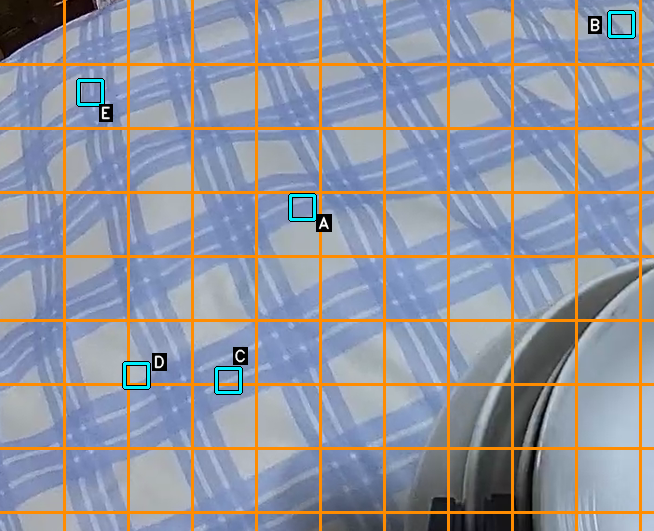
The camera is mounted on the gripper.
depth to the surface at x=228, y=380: 220 mm
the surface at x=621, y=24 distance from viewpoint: 317 mm
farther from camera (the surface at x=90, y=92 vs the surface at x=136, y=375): the surface at x=90, y=92
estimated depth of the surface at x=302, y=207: 254 mm
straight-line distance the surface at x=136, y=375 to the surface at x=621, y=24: 344 mm
